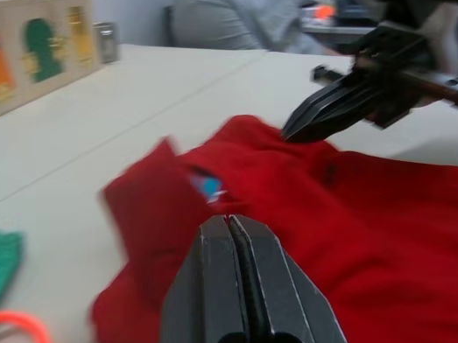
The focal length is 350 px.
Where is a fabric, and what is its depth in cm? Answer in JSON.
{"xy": [339, 209], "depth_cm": 19.4}
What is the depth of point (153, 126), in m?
0.406
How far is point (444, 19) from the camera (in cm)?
20.7
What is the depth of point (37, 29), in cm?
44.8
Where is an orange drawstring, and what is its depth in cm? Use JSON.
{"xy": [25, 321], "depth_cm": 16.9}
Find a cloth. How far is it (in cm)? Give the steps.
Location: (212, 18)
Edges: (172, 21), (300, 21)
Apparent size = 300 - 172 = 128 px
Physical size ~ 32.2 cm
Depth = focal length * physical size / apparent size = 350 * 32.2 / 128 = 88.0 cm
